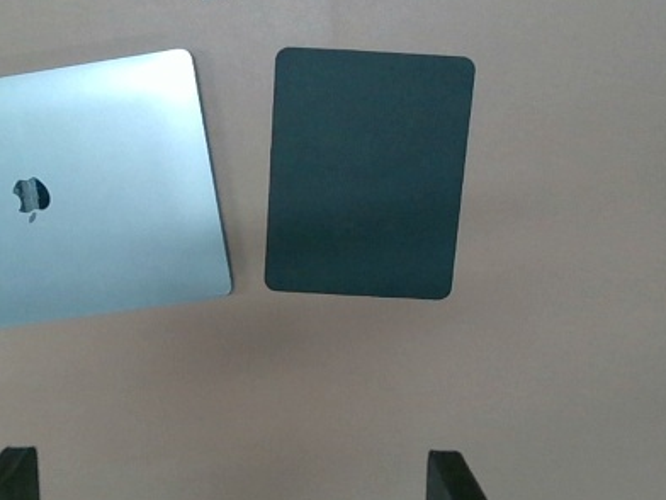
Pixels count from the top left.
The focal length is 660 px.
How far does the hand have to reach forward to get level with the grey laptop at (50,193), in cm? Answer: about 39 cm
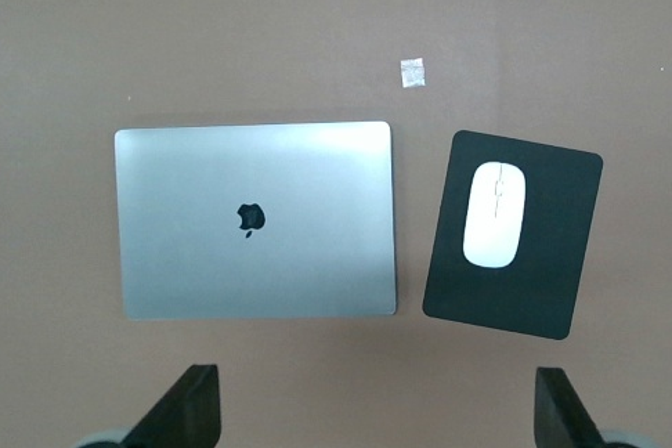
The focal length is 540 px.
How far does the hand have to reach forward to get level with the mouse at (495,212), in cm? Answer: about 41 cm
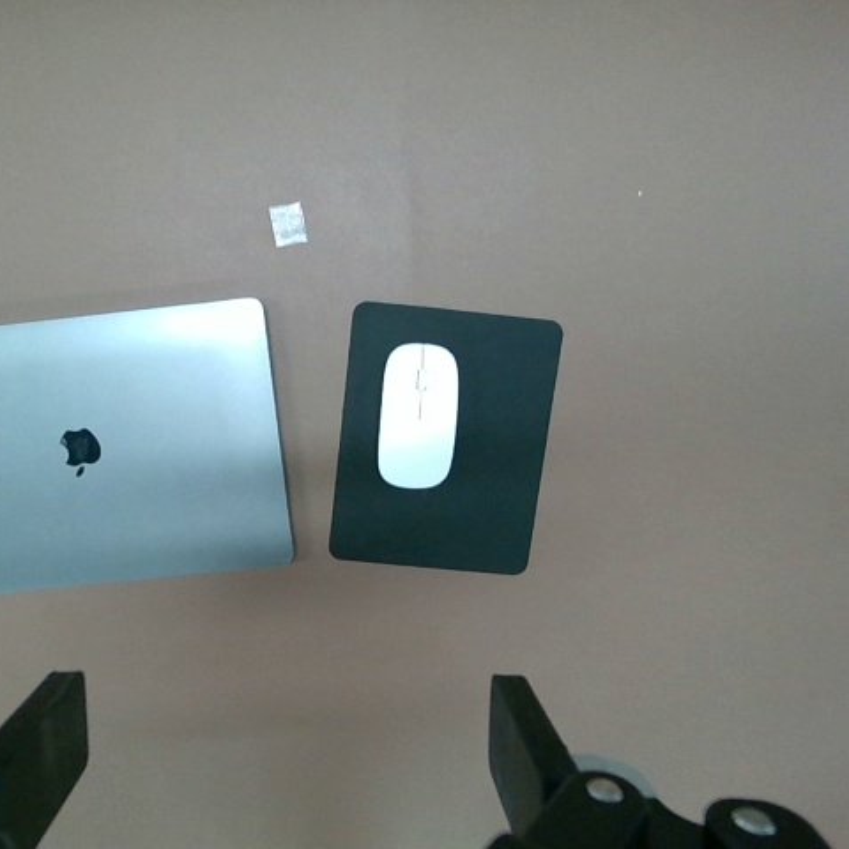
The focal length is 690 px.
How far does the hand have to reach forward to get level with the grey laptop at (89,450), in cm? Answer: about 37 cm
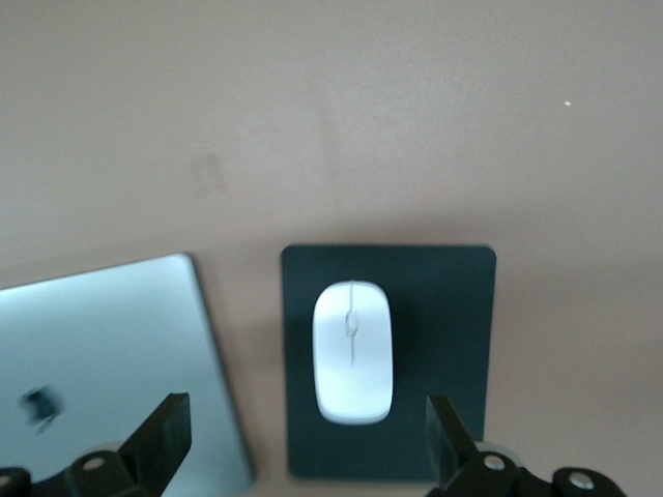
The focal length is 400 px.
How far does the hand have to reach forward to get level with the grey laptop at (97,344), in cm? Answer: about 15 cm
